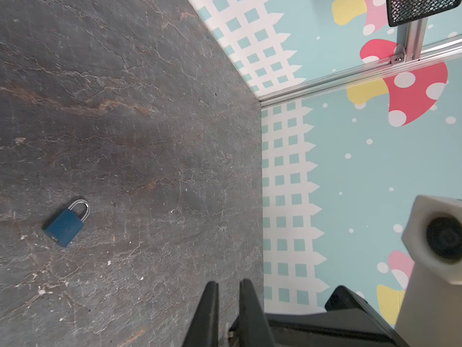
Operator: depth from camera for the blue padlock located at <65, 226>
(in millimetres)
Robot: Its depth is about 220 millimetres.
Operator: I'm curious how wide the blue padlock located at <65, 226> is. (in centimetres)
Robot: 2.3 centimetres wide.
